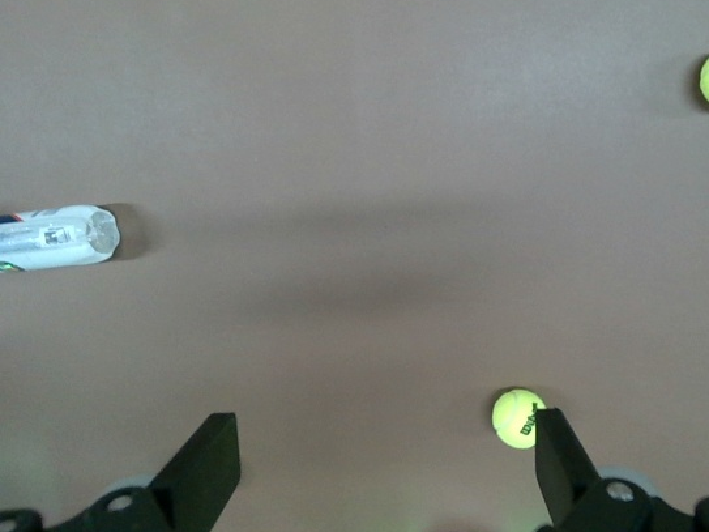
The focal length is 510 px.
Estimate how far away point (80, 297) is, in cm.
69.0
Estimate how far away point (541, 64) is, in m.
0.56
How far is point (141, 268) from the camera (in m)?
0.67
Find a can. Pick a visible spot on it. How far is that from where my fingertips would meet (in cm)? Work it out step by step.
Where the fingertips would meet: pixel (387, 417), depth ≈ 16.4 cm
Can: pixel (54, 238), depth ≈ 58.1 cm
Forward = object depth − fingertip depth = 58.1 − 16.4 = 41.7 cm
Right of the fingertips ≈ -41.5 cm
Down from the fingertips ≈ -5.4 cm
Distance = √(forward² + right² + down²) = √(41.7² + (-41.5)² + (-5.4)²) = 59.1 cm
